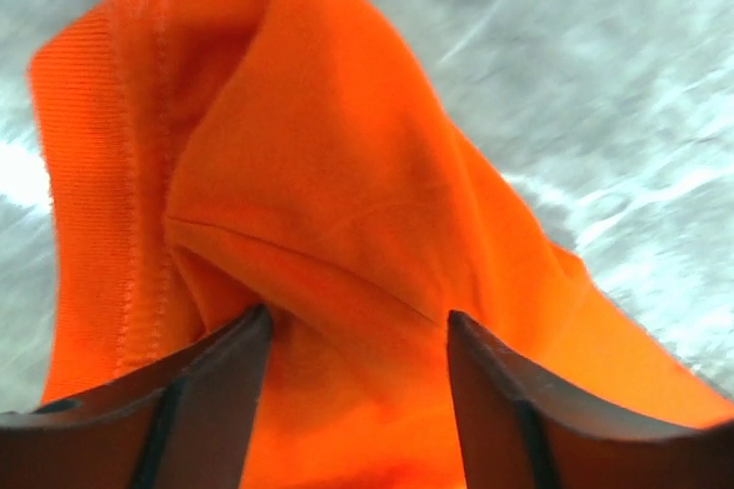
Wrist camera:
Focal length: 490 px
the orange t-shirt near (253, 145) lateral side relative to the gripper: left
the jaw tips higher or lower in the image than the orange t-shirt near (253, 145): lower
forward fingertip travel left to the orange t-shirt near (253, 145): 1.8 cm
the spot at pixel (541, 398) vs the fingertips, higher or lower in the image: lower
